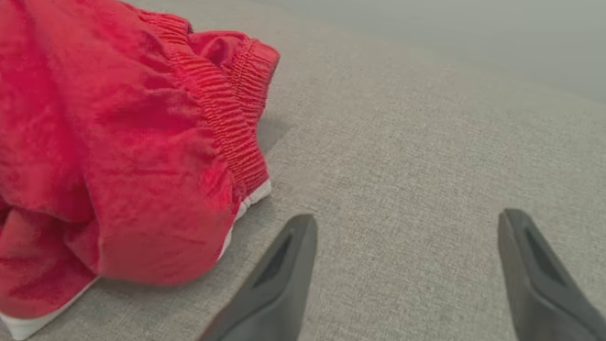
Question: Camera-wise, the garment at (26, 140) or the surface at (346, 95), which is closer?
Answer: The garment at (26, 140), it seems.

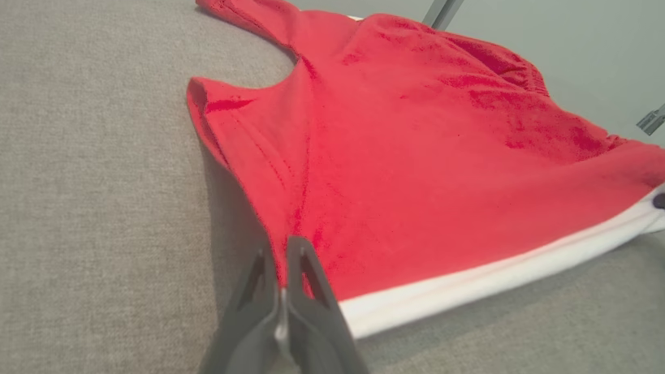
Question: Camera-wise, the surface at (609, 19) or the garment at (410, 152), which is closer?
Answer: The garment at (410, 152), it seems.

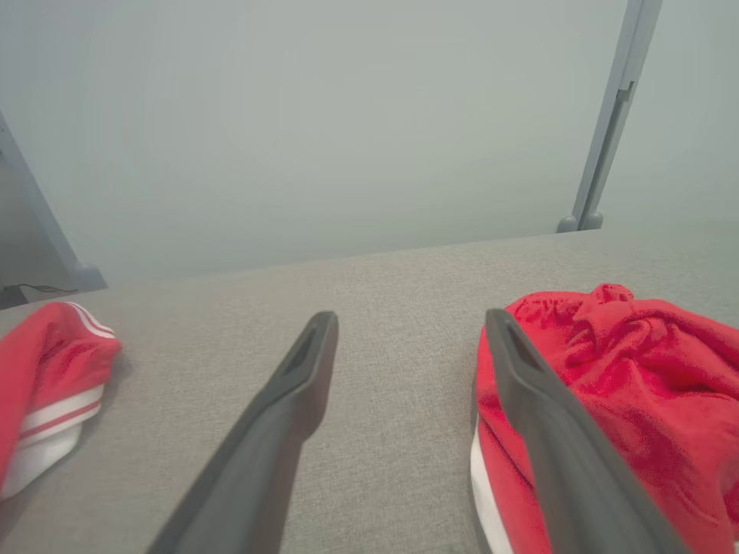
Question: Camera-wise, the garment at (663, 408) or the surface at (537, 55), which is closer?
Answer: The garment at (663, 408), it seems.

